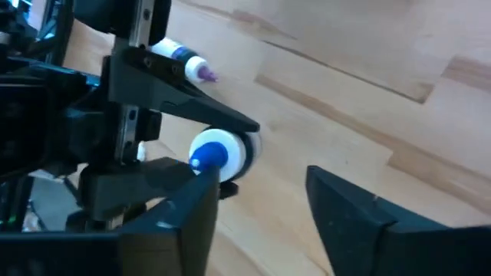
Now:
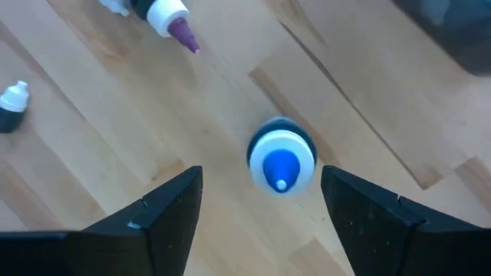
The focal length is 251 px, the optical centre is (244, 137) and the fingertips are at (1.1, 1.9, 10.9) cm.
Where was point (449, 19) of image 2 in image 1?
out of view
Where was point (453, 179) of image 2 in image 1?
[445, 82]
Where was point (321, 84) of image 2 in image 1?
[304, 65]
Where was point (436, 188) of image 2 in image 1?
[433, 98]
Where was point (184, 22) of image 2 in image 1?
[205, 67]
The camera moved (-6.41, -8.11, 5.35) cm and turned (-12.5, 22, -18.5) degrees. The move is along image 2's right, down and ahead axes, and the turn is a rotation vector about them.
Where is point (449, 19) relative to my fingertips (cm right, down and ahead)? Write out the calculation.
Match in image 1: out of view, so can't triangulate
Depth by eye ≈ 15.5 cm
Right of the camera ≈ 12.9 cm
Down from the camera ≈ -7.4 cm
From the fingertips = (right, down, depth) - fingertips = (12.9, -7.4, 15.5) - (1.1, 1.9, 10.9) = (11.8, -9.3, 4.6) cm
Between the fingers? no
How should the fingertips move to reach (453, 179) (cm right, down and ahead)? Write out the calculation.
Match in image 1: (445, 82)
Lens distortion: small
With the camera's turn undone = (445, 82) rotated by (12.5, -22, 18.5) degrees = (338, 83)
Parallax in x = 338 - 453 = -115 px
Pixels from centre = 338 - 244 = 94 px
Depth = (focal length · move right - pixels from centre · move ahead) / parallax = (251 · (-6.41) - 94 · 5.35) / (-115) = (-1608.91 - 502.9) / (-115) = -2111.81 / (-115) = 18.4 cm
Right of the camera ≈ 15.6 cm
Down from the camera ≈ 3.1 cm
From the fingertips = (right, down, depth) - fingertips = (15.6, 3.1, 18.4) - (1.1, 1.9, 10.9) = (14.5, 1.2, 7.5) cm
Between the fingers? no
